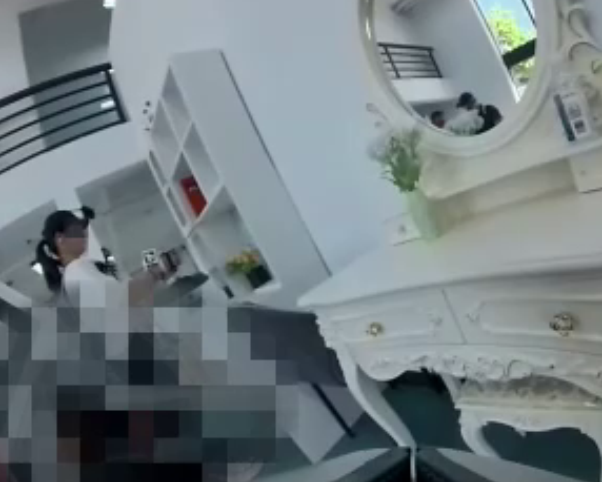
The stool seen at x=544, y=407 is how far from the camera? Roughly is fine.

roughly 42 cm

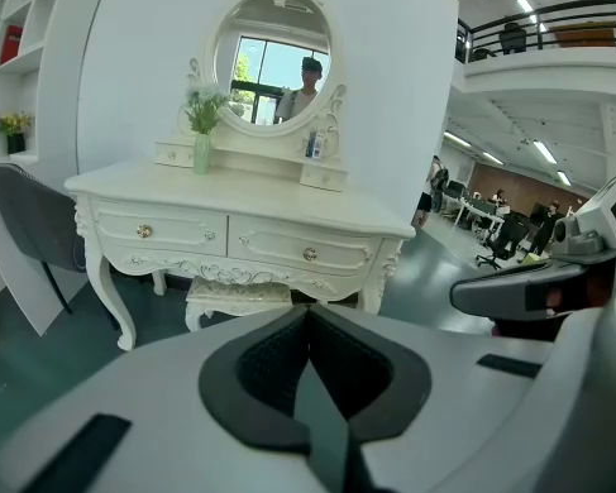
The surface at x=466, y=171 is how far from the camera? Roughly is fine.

roughly 443 cm

